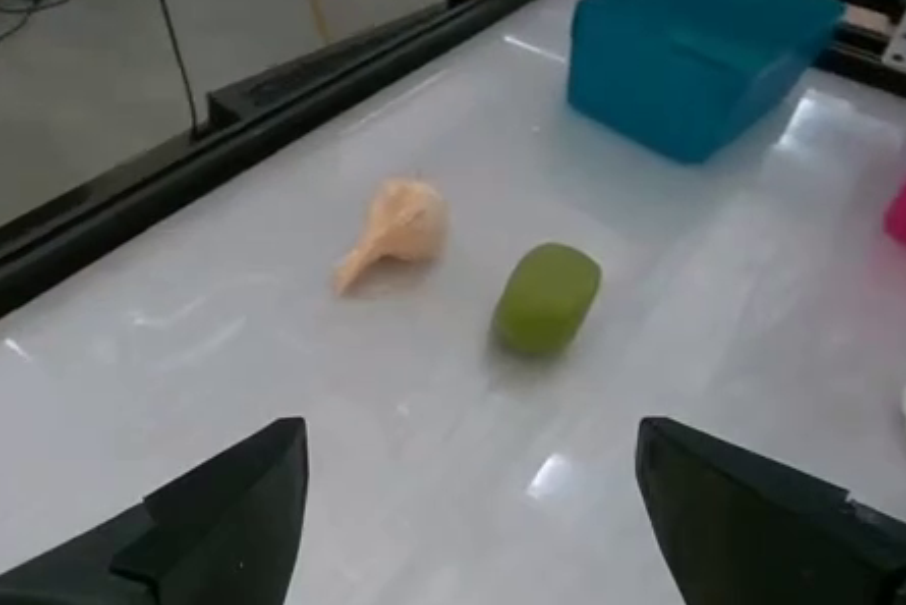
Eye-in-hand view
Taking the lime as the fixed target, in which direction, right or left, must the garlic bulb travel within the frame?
Right
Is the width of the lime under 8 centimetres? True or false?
True
